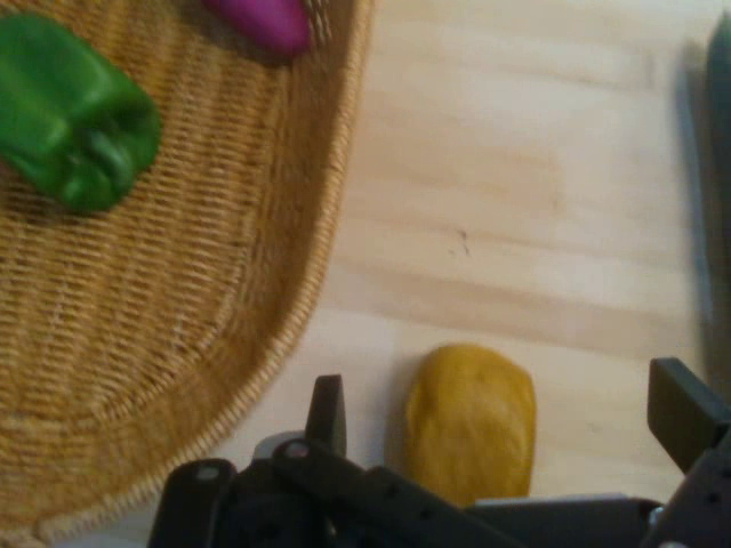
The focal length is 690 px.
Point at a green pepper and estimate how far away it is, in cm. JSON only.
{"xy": [75, 114], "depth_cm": 28.8}
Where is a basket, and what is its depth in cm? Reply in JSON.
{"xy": [173, 344], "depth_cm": 32.3}
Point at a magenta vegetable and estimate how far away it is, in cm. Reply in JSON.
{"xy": [266, 19], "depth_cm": 33.9}
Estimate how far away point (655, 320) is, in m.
0.335
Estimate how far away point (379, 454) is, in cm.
31.6
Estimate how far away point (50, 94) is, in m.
0.289
